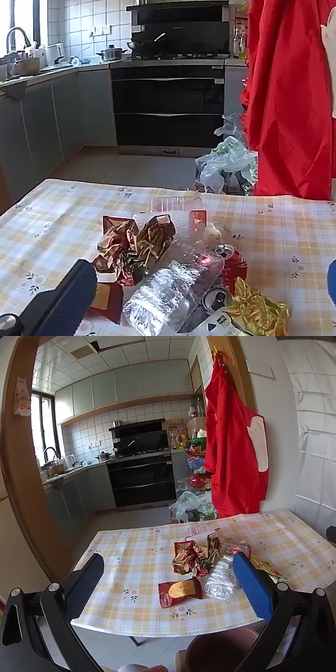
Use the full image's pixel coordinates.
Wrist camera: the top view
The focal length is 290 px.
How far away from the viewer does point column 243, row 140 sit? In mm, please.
Approx. 1538mm

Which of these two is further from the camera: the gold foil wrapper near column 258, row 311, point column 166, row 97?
Point column 166, row 97

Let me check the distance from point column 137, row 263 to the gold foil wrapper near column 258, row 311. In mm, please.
Approx. 215mm

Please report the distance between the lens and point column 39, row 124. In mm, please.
Approx. 1862mm

